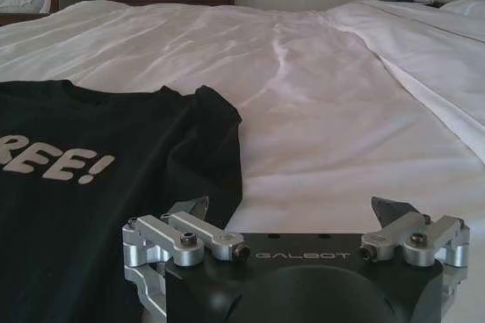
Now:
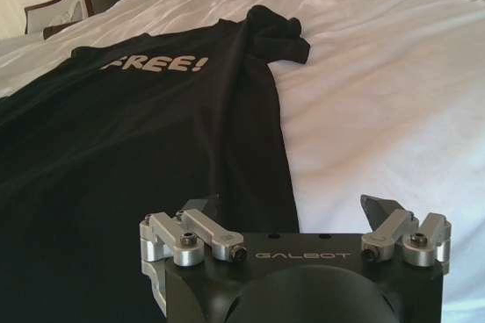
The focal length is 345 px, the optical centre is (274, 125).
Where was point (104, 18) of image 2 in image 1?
[31, 30]
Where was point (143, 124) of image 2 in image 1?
out of view
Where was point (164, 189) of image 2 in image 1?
out of view
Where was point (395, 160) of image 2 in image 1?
out of view
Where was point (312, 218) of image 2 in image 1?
out of view
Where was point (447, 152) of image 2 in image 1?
out of view
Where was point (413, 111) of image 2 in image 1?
out of view
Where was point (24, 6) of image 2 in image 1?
out of view
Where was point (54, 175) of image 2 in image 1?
out of view
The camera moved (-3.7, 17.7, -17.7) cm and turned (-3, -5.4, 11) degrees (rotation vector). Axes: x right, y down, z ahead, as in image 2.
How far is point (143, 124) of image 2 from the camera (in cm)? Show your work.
Match in image 1: out of view, so can't triangulate
Depth by eye ~ 39.0 cm
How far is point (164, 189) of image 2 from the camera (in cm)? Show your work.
Match in image 1: out of view, so can't triangulate
Depth by eye ~ 31.4 cm
